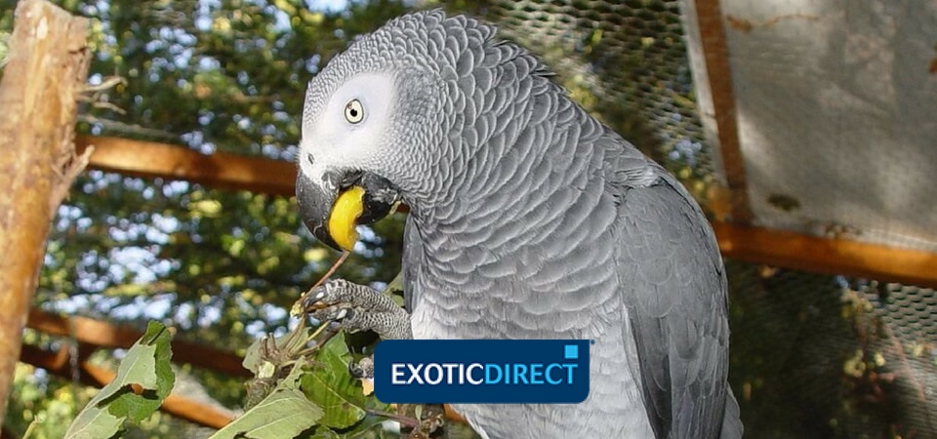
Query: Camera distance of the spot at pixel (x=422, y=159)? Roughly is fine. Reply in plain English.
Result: From where the picture was taken, the spot at pixel (x=422, y=159) is about 371 millimetres away.
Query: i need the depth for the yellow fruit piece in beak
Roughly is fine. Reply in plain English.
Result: The yellow fruit piece in beak is at a depth of 375 millimetres.
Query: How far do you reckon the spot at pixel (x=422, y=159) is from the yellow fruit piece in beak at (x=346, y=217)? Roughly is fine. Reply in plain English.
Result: The 3D distance between the spot at pixel (x=422, y=159) and the yellow fruit piece in beak at (x=346, y=217) comes to 28 millimetres.
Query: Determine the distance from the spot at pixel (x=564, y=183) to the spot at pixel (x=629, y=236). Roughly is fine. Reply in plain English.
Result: The distance separating the spot at pixel (x=564, y=183) and the spot at pixel (x=629, y=236) is roughly 24 millimetres.
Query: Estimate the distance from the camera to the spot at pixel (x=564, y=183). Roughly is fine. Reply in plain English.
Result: Along the camera's viewing axis, the spot at pixel (x=564, y=183) is 377 millimetres out.
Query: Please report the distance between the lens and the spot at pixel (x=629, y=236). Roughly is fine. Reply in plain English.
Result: The z-distance from the camera to the spot at pixel (x=629, y=236) is 378 millimetres.
